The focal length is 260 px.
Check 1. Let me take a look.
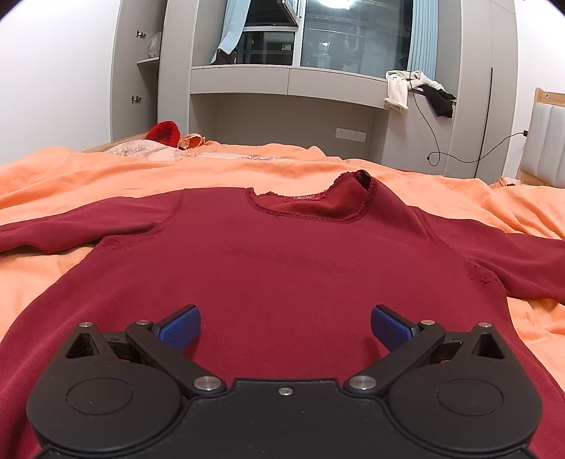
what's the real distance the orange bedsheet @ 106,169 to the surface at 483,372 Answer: about 0.58 metres
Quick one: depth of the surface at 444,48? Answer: about 1.38 metres
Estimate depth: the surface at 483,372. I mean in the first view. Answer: about 0.05 metres
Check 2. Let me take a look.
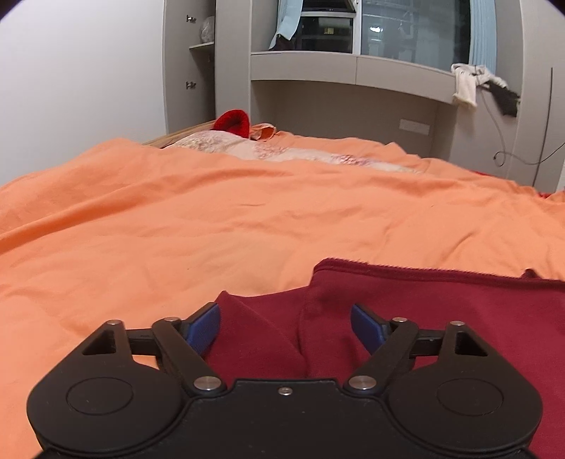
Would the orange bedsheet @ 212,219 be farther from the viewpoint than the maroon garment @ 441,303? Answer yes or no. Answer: yes
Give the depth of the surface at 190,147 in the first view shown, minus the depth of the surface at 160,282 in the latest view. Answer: 0.92 metres
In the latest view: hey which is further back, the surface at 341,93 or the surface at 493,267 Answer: the surface at 341,93
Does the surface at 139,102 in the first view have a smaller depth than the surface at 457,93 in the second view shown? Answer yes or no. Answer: no
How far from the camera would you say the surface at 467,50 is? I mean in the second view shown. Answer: about 1.51 metres
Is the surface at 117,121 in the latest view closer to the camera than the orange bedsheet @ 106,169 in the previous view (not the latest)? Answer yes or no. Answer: no
